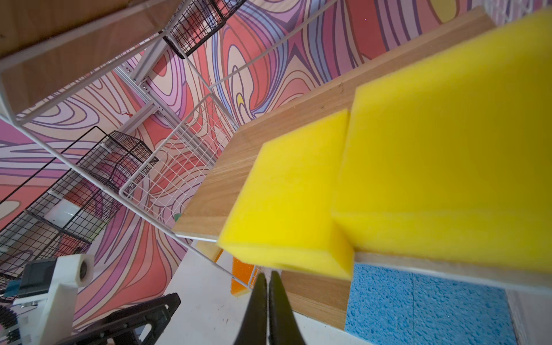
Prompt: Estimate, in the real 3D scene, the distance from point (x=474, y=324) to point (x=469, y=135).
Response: 255 mm

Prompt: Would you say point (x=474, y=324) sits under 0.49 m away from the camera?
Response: yes

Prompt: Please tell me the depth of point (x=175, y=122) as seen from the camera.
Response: 729 mm

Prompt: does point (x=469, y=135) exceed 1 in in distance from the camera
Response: yes

